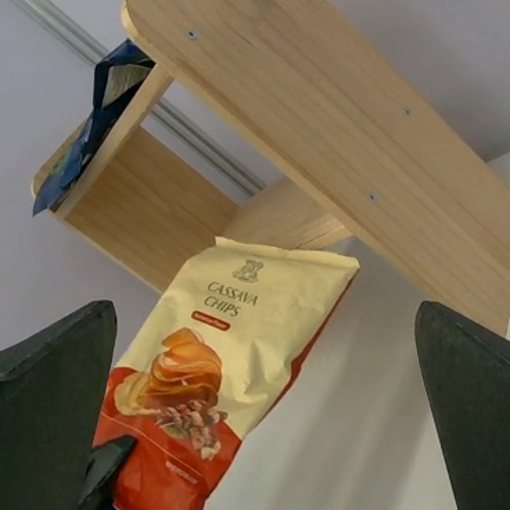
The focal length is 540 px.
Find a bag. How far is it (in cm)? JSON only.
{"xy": [222, 347], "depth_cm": 47.1}
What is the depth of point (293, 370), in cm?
44.9
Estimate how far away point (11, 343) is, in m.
0.79
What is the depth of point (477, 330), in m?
0.12
